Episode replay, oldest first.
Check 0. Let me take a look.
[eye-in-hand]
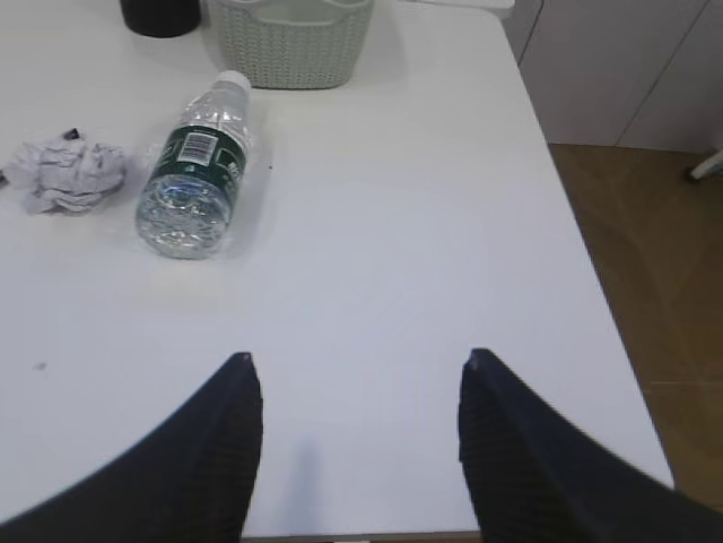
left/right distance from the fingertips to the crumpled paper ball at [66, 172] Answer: Left: 198 millimeters.
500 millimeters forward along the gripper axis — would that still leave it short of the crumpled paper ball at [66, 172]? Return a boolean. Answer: False
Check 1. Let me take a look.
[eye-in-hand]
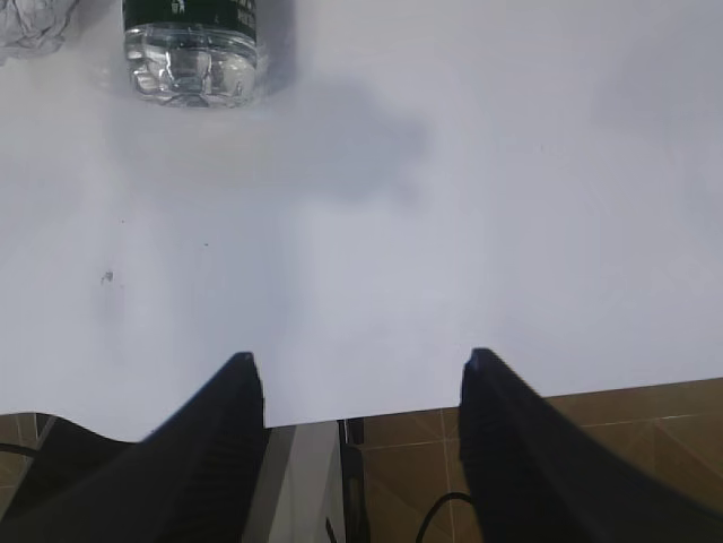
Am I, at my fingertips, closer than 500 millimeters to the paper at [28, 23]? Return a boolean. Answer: True
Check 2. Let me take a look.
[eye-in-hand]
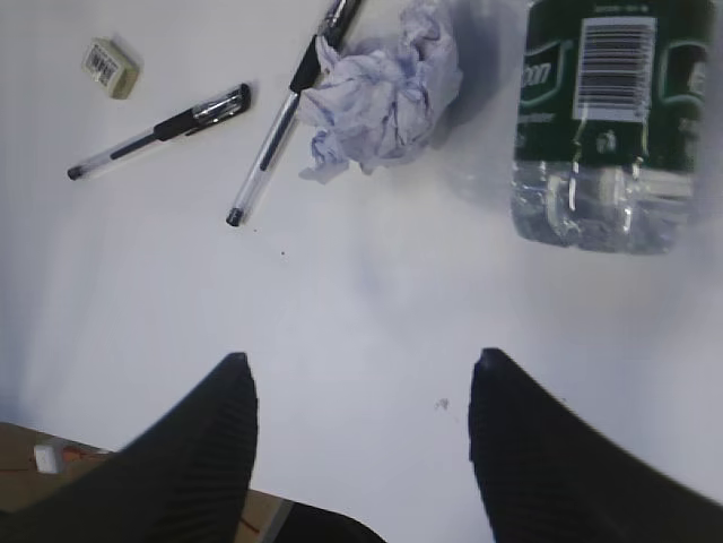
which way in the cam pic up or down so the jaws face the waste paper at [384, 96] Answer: Up.
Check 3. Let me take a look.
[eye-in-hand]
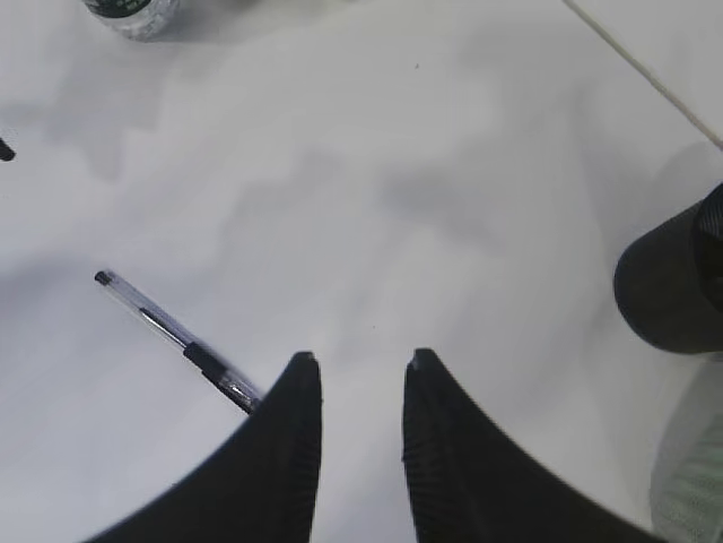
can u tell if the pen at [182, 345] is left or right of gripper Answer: Left.
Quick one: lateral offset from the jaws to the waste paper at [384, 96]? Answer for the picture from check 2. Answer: Right: 13 millimeters.
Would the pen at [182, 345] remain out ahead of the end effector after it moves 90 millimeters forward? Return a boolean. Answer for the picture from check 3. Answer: True
